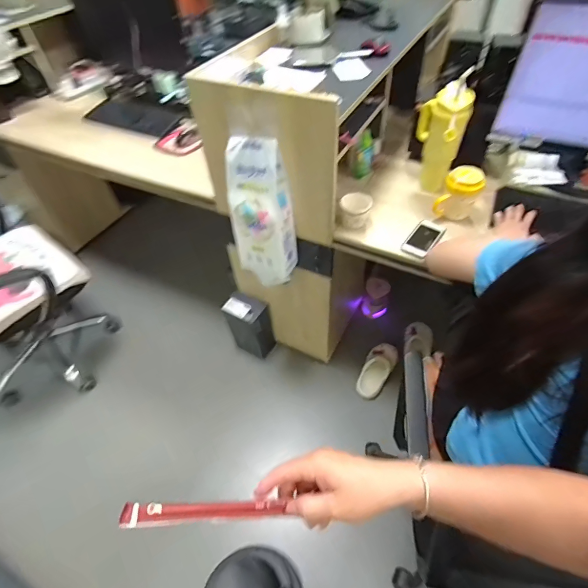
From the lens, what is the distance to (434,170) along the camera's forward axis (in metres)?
1.04

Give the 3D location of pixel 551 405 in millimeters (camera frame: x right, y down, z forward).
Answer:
(391, 169, 552)

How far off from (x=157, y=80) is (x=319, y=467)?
1616 millimetres

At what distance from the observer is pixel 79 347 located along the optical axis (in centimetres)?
161.9

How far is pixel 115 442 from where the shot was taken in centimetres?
161.8

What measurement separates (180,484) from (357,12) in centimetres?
197.8

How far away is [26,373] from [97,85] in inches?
50.84

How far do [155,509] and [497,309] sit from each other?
0.60 m

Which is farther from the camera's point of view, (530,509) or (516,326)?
(516,326)

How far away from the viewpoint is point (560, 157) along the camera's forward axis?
1054mm

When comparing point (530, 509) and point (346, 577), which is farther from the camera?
point (346, 577)

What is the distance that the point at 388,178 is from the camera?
1.17m

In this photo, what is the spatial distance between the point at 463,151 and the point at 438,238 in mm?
272

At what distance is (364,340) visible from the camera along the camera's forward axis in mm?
1591

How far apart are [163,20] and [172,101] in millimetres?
259

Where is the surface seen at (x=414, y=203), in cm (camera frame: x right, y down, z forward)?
(34.8, -25.9, 104.6)

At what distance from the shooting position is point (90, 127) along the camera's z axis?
1.54m

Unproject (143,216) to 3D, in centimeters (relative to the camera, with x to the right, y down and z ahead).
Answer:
(-81.8, -42.4, 198.0)

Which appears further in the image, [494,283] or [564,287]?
[494,283]

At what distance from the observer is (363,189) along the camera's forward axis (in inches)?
46.21

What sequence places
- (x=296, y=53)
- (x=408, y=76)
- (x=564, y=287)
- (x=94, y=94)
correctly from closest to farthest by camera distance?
1. (x=564, y=287)
2. (x=296, y=53)
3. (x=408, y=76)
4. (x=94, y=94)

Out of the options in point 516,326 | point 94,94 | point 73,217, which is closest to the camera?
point 516,326

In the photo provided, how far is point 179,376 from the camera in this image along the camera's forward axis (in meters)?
1.71
